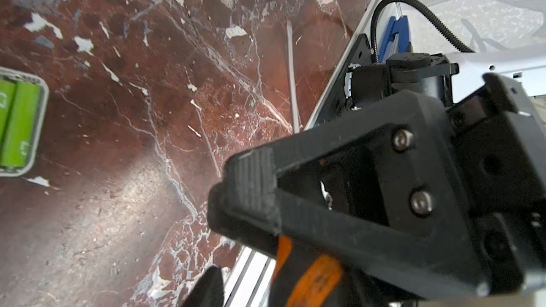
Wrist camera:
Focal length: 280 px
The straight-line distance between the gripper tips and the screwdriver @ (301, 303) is 2 cm.
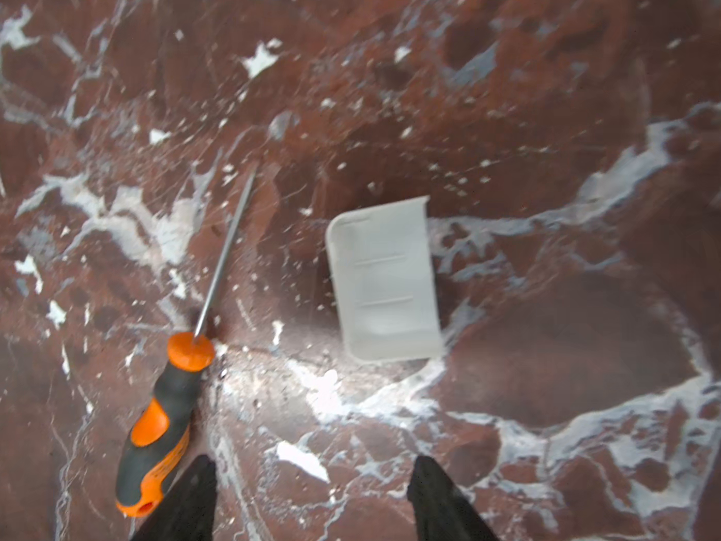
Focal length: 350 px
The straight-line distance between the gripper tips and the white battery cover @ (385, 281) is 7 cm.
